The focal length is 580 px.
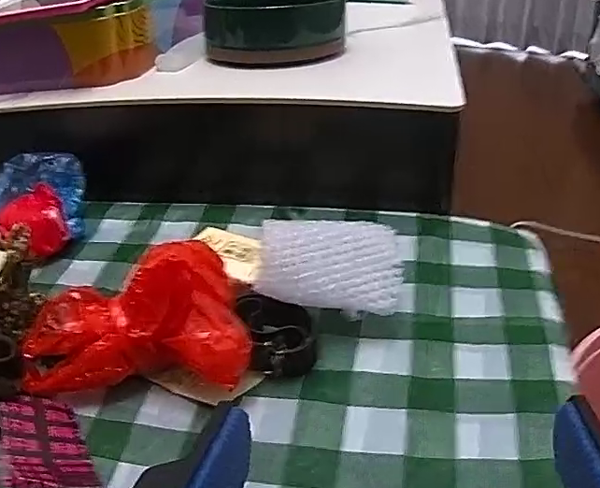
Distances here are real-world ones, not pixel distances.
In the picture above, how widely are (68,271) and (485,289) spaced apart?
31.7cm

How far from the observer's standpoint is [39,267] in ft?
1.438

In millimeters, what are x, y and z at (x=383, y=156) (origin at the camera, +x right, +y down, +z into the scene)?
(65, -69, 446)

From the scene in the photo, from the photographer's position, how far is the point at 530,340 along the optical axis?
336 millimetres

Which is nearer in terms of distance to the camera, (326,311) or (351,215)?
(326,311)

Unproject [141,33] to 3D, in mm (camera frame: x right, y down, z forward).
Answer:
(-155, -197, 504)

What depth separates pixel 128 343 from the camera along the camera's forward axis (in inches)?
12.12

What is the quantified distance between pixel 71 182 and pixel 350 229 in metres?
0.272

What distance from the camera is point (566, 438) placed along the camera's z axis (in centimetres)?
9.5

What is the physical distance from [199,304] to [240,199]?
20.1cm

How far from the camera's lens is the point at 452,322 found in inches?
14.09

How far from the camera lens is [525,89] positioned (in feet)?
5.649

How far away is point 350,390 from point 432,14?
23.49 inches

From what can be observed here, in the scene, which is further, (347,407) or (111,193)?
(111,193)

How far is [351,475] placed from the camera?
268 mm

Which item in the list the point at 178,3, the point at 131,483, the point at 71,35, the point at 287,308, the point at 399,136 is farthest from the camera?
the point at 178,3

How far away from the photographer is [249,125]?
0.452 meters

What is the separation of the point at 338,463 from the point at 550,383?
13.3 centimetres

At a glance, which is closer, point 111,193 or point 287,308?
point 287,308

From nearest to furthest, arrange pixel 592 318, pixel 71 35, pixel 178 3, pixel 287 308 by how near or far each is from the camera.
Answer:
pixel 287 308 < pixel 71 35 < pixel 178 3 < pixel 592 318

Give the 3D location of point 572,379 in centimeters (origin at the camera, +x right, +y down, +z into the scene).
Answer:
(16.0, 8.0, 30.6)

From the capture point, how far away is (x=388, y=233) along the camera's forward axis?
0.359 m

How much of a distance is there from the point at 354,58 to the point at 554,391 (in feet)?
1.198
